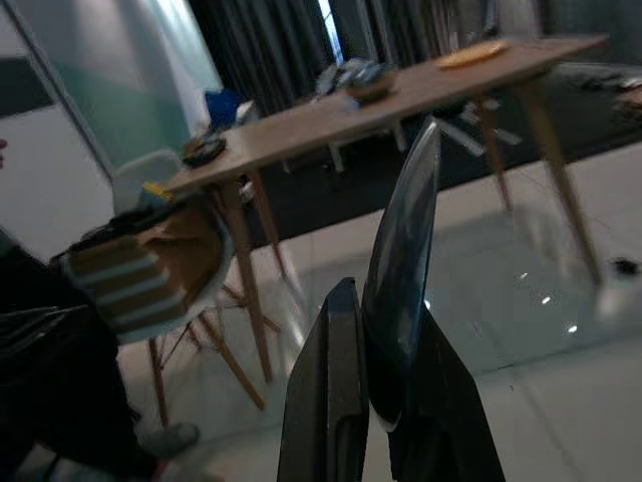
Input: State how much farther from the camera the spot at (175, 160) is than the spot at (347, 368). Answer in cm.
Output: 109.2
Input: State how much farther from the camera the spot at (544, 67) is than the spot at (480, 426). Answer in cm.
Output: 82.8
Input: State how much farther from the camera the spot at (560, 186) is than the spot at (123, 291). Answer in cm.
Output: 16.6
